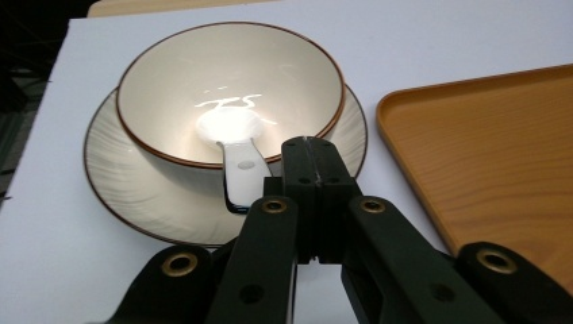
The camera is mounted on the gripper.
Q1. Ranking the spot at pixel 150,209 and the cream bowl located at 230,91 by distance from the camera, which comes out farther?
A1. cream bowl located at 230,91

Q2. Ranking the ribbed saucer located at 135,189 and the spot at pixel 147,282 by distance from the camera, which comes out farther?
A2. ribbed saucer located at 135,189

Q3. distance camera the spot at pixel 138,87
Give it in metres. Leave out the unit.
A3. 0.16

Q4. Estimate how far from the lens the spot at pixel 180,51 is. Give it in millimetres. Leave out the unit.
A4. 177

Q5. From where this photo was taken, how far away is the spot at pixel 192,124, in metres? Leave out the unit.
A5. 0.18

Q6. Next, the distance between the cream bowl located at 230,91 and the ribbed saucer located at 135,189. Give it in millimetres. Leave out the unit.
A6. 86

